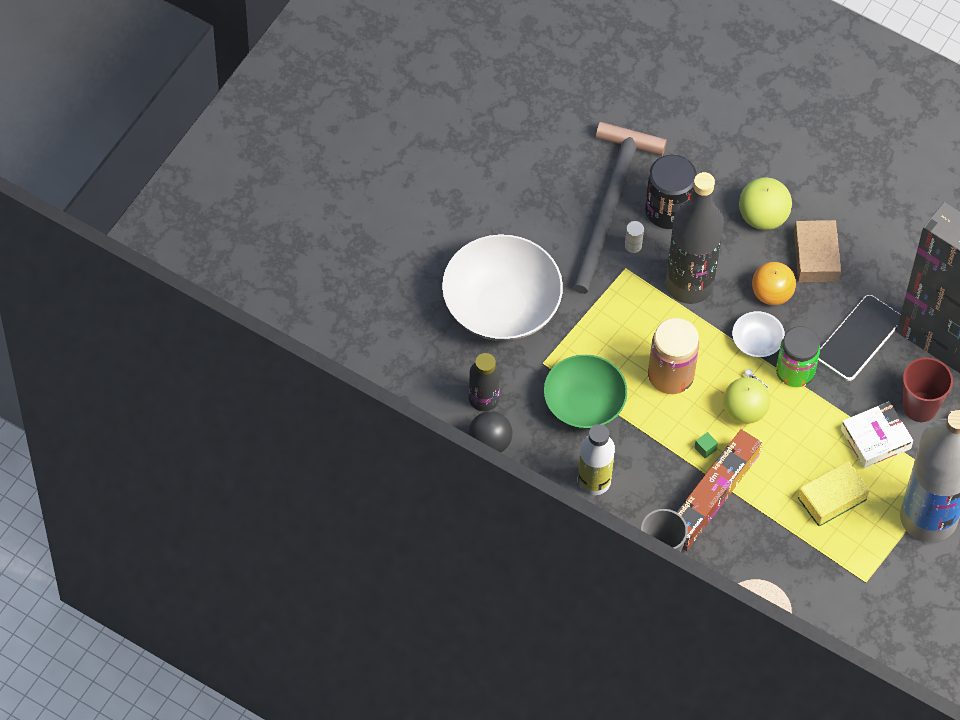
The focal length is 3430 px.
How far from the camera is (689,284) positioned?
17.335 feet

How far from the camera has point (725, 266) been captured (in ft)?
17.616

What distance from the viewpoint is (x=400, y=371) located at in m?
5.268

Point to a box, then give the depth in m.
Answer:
(876, 434), 5.196 m

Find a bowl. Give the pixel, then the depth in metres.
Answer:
(502, 287), 5.339 metres

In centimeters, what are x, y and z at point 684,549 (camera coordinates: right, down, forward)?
(30.6, 28.3, 512.5)

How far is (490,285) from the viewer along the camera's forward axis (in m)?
5.340

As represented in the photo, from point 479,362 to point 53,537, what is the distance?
1.042 m

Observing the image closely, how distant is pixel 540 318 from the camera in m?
5.295

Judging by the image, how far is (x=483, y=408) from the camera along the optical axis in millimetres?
5229

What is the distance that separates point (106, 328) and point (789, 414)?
1055 mm

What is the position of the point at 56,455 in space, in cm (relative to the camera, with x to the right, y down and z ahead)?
(-68.2, 15.4, 551.6)

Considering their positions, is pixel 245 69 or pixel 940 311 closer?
pixel 940 311

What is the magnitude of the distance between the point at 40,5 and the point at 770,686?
79.69 inches

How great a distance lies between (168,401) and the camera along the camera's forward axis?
5080mm

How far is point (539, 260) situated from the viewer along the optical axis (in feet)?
17.473

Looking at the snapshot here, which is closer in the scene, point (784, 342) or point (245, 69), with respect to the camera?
point (784, 342)

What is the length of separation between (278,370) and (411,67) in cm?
92.4
